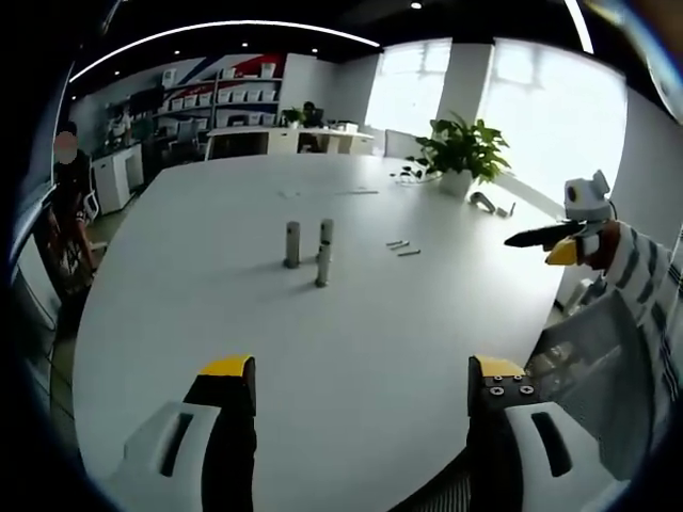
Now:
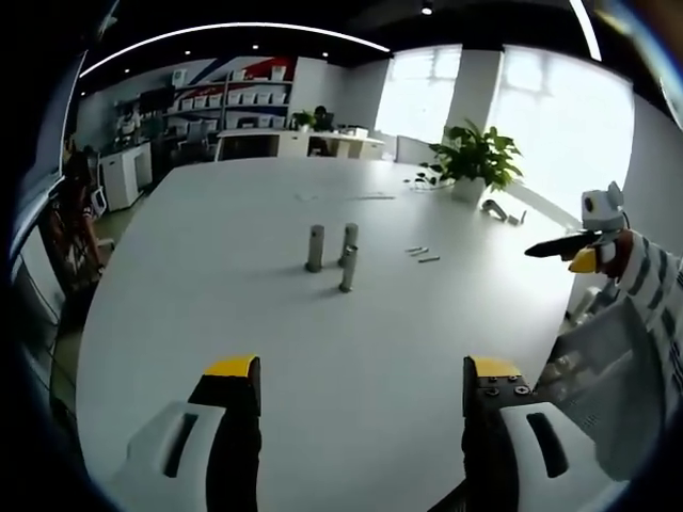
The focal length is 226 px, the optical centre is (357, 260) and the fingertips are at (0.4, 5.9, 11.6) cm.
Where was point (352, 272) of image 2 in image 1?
[327, 267]
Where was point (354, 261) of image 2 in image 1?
[328, 257]
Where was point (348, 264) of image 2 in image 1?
[322, 259]
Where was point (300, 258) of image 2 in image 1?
[279, 255]
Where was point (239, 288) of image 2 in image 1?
[223, 286]
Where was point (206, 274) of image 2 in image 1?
[193, 274]
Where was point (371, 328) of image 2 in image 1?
[348, 321]
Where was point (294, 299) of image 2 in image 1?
[272, 295]
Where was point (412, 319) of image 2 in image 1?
[391, 313]
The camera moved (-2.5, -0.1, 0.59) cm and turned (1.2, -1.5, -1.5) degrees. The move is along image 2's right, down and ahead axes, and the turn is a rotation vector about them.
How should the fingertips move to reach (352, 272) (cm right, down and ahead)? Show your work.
Match in image 1: (327, 267)
Lens distortion: small
Corrected for the turn = (327, 267) rotated by (-1.2, 1.5, 1.5) degrees = (333, 271)
Parallax in x = 333 - 352 = -19 px
Pixels from centre = 333 - 357 = -24 px
Depth = (focal length · move right - pixels from centre · move ahead) / parallax = (226 · (-2.5) - (-24) · 0.59) / (-19) = (-565 - (-14.16)) / (-19) = -550.84 / (-19) = 29.0 cm
Right of the camera = (x - centre x) · depth / focal length = (352 - 357) · 29.0 / 226 = -0.6 cm
Down from the camera = (y - centre y) · depth / focal length = (272 - 260) · 29.0 / 226 = 1.5 cm
From the fingertips = (right, down, depth) - fingertips = (-0.6, 1.5, 29.0) - (0.4, 5.9, 11.6) = (-1.0, -4.4, 17.4) cm
Between the fingers? no
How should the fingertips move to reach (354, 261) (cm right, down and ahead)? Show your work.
Match in image 1: (328, 257)
Lens distortion: small
Corrected for the turn = (328, 257) rotated by (-1.2, 1.5, 1.5) degrees = (334, 261)
Parallax in x = 334 - 354 = -20 px
Pixels from centre = 334 - 357 = -23 px
Depth = (focal length · move right - pixels from centre · move ahead) / parallax = (226 · (-2.5) - (-23) · 0.59) / (-20) = (-565 - (-13.57)) / (-20) = -551.43 / (-20) = 27.6 cm
Right of the camera = (x - centre x) · depth / focal length = (354 - 357) · 27.6 / 226 = -0.4 cm
Down from the camera = (y - centre y) · depth / focal length = (261 - 260) · 27.6 / 226 = 0.1 cm
From the fingertips = (right, down, depth) - fingertips = (-0.4, 0.1, 27.6) - (0.4, 5.9, 11.6) = (-0.8, -5.8, 16.0) cm
Between the fingers? no
